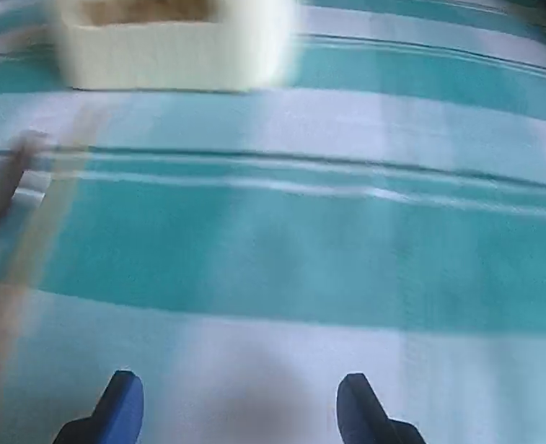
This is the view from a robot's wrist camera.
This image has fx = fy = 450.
> Please identify which of the point at [306, 404] and the point at [247, 325] is nearest the camera. Return JSON.
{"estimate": "point at [306, 404]"}
> What's the range from the camera to the point at [178, 175] (centimeters)? Return JSON.
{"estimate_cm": 21.7}
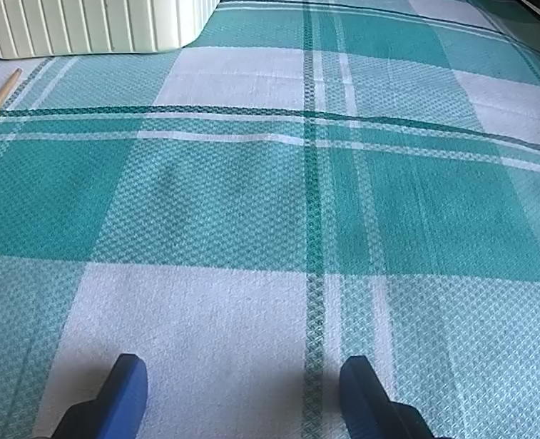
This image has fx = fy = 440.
> Please identify which of the point at [180, 146] and the point at [503, 436] is nearest the camera. Return JSON.
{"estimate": "point at [503, 436]"}
> What's the range from the camera to the point at [158, 28] (centimeters)? Return JSON.
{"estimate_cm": 24.5}
